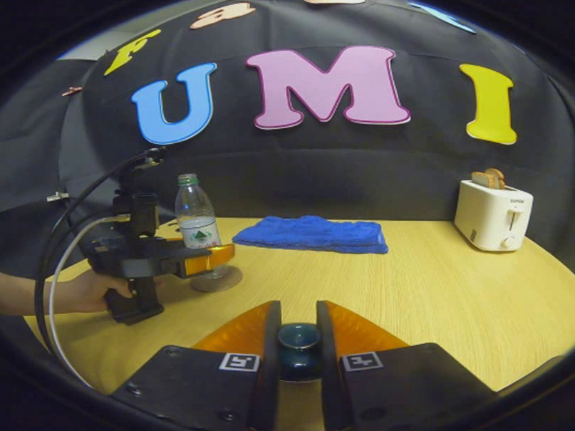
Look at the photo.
The distance of the white toaster at [491, 216] from the teacup lid at [298, 344] is about 505 mm.
The depth of the teacup lid at [298, 344] is 94 mm.
Looking at the surface at [401, 329] and the surface at [363, 208], what sits nearer the lens is the surface at [401, 329].
Of the white toaster at [491, 216] and the surface at [289, 110], the one in front from the camera's view is the white toaster at [491, 216].
